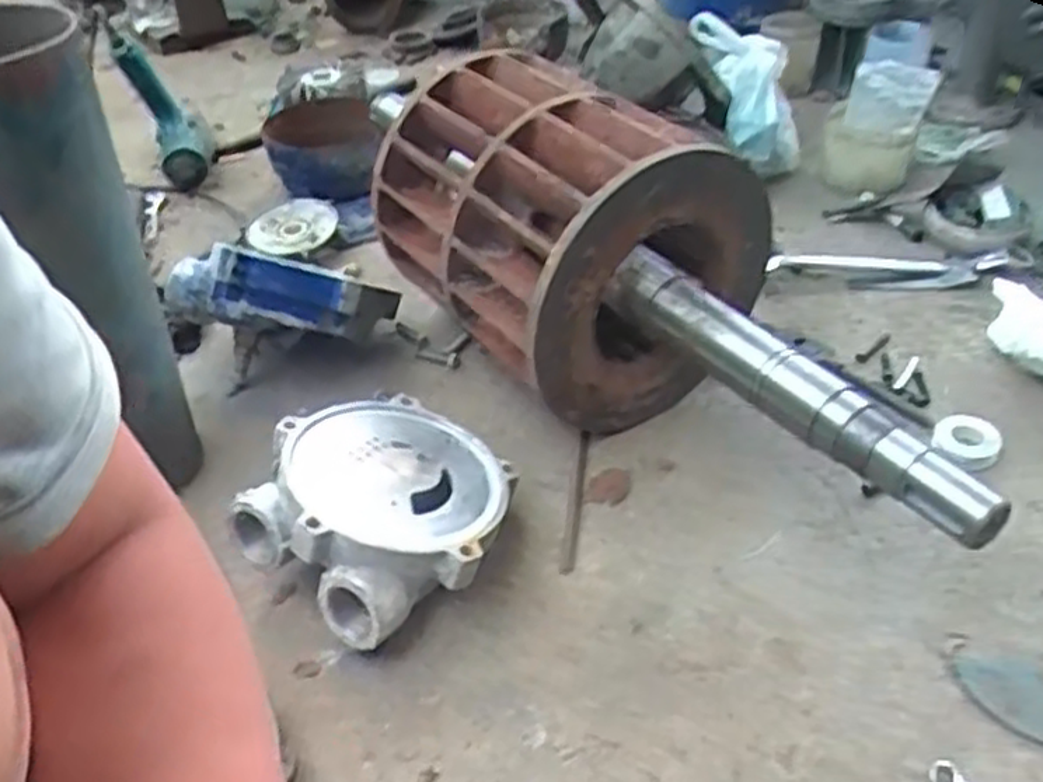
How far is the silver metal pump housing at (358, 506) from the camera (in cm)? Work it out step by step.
Edges: (274, 430), (485, 554)
Physical span: about 21.9 cm
Span in pixels = sqrt((485 - 274)^2 + (554 - 430)^2) = 245 px
Focal length: about 950 px
Depth = focal length * physical span / span in pixels = 950 * 21.9 / 245 = 84.9 cm
